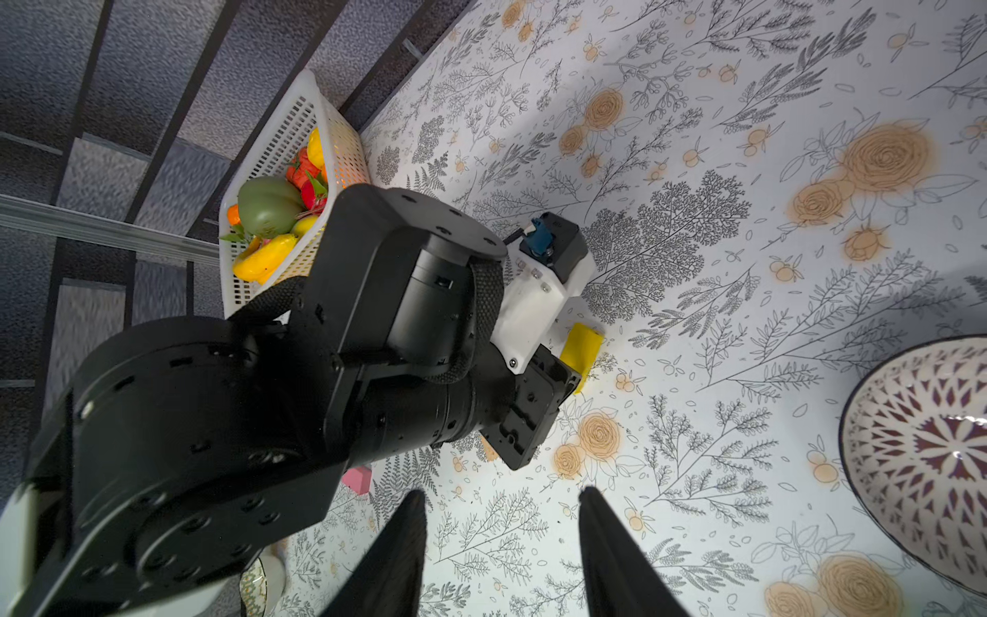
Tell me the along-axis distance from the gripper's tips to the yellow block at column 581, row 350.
Something like 210 millimetres.

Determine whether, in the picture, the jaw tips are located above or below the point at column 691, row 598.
The jaw tips appear above the point at column 691, row 598 in the picture.

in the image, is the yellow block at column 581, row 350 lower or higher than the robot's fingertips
In the image, the yellow block at column 581, row 350 appears higher than the robot's fingertips.

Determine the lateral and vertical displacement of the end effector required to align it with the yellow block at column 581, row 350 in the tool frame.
Move the gripper 74 millimetres to the right and 86 millimetres down.

